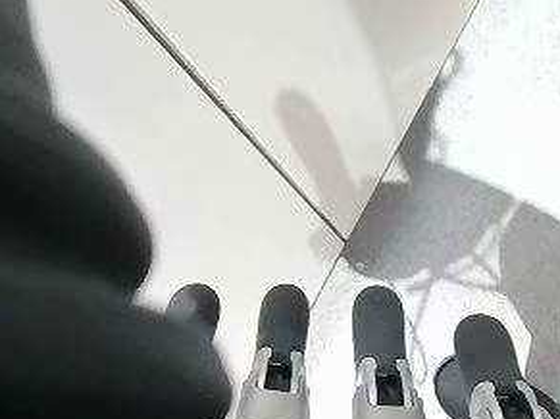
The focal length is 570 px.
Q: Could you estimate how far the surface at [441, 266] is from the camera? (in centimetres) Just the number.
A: 47
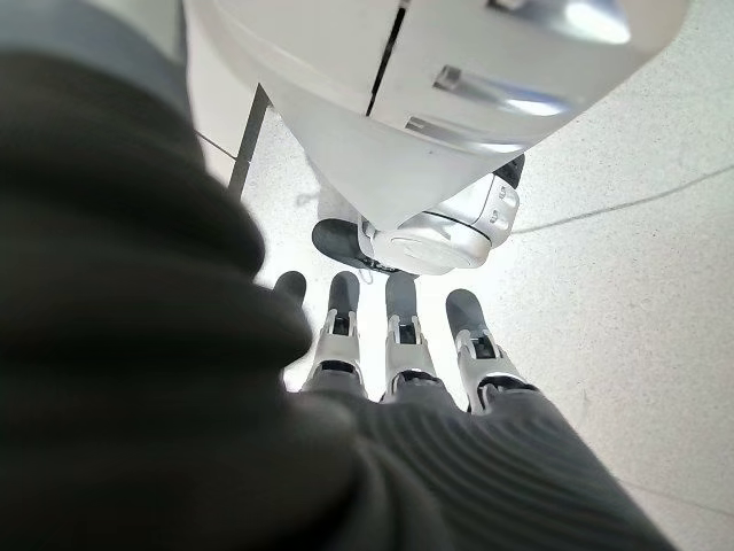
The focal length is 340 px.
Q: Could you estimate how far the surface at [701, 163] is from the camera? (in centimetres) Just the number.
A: 48
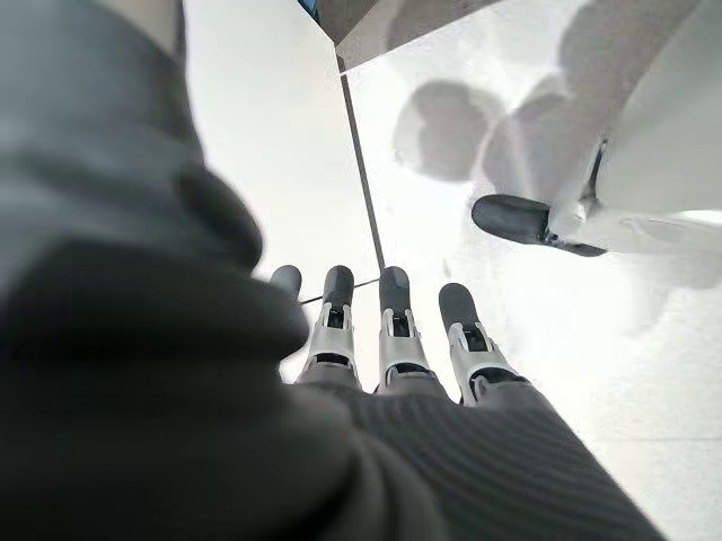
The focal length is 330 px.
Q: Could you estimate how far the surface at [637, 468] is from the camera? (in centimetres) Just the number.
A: 43
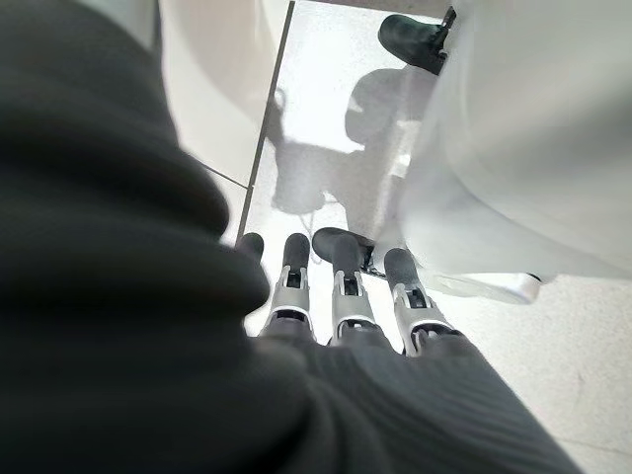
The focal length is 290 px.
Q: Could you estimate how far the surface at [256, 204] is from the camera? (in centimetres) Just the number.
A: 49
